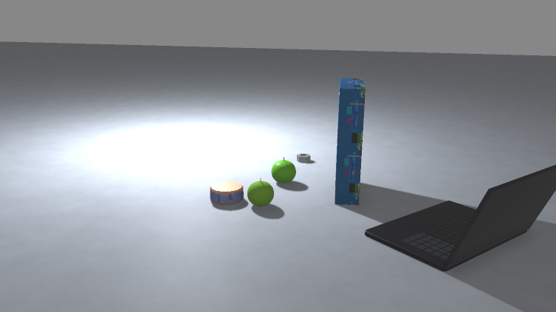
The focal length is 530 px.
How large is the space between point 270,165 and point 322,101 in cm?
116.5

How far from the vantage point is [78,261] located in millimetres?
1024

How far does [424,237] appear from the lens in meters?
1.106

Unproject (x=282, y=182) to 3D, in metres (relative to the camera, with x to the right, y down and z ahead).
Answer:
(0.012, 0.074, 1.461)

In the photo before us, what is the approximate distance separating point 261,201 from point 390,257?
365mm

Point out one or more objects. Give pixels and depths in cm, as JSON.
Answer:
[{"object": "laptop", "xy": [484, 229], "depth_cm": 97.6}, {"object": "box", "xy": [349, 141], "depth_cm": 127.5}, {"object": "can", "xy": [227, 192], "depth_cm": 130.6}]

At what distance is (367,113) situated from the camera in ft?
8.031

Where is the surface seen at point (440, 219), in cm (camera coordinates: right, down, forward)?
(37.5, 14.7, 120.5)

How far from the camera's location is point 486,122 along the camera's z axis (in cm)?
227.3

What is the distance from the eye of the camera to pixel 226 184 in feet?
4.451

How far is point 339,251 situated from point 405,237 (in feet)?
0.502

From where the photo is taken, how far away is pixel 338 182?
1.308 m

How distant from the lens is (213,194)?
1318 millimetres

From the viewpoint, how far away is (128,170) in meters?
1.584

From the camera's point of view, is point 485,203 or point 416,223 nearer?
point 485,203

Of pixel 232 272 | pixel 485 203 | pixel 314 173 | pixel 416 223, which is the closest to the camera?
pixel 485 203

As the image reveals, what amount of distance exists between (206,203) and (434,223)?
55.5 cm

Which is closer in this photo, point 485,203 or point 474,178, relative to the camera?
point 485,203
